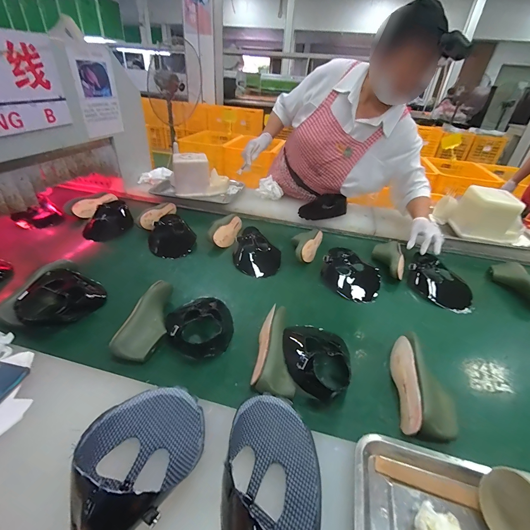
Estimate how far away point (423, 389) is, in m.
0.534
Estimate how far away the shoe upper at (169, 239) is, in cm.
102.7
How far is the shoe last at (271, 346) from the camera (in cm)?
63.0
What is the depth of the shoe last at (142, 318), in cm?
68.6
